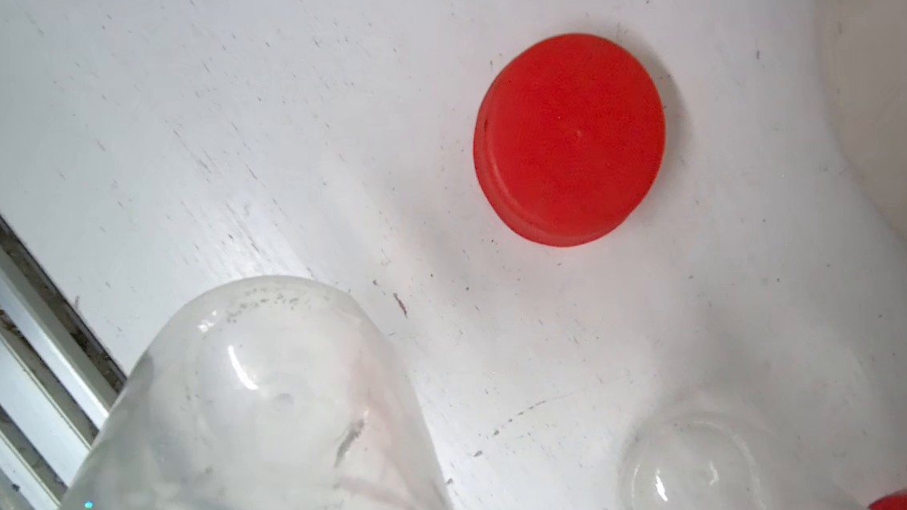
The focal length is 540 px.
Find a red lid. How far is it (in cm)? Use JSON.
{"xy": [572, 122], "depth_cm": 18.9}
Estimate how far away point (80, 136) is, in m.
0.223
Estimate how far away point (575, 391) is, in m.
0.234
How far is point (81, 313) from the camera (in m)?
0.234
